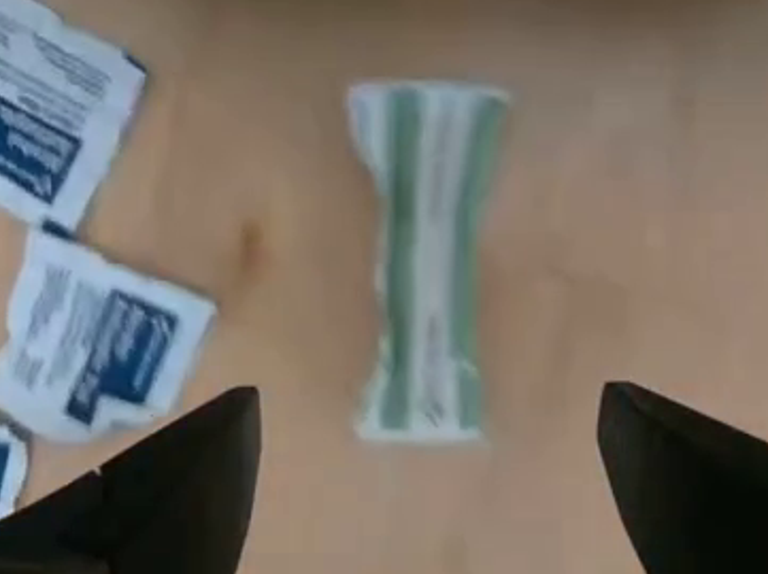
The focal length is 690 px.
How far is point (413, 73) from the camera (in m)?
0.156
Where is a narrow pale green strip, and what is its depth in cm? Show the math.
Pixel: (426, 256)
Opposite edges: (427, 81), (427, 443)
Apparent span = 443 - 81 = 362 px
Real span ≈ 8.5 cm
Distance = focal length × real span / apparent span = 690 × 8.5 / 362 = 16.2 cm
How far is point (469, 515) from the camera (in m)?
0.170
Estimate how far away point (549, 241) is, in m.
0.159
